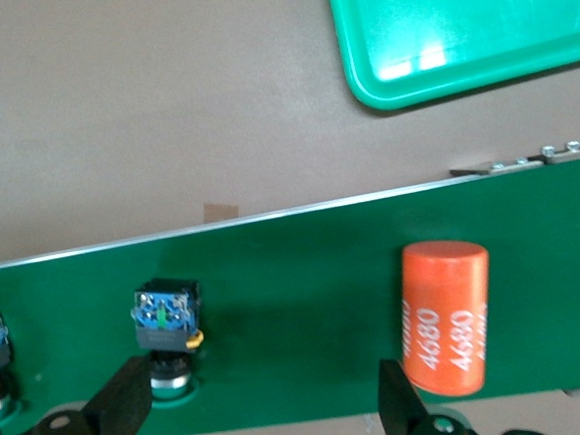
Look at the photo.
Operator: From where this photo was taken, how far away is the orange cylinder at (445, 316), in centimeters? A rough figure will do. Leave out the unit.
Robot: 21
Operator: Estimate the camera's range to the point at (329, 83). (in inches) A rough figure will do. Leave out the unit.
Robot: 12
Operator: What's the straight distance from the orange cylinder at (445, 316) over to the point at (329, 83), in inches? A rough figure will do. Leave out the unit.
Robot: 8
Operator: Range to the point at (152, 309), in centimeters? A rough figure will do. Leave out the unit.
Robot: 24
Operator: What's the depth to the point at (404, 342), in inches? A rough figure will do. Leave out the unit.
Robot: 9
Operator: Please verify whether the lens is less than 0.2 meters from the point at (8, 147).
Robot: No.
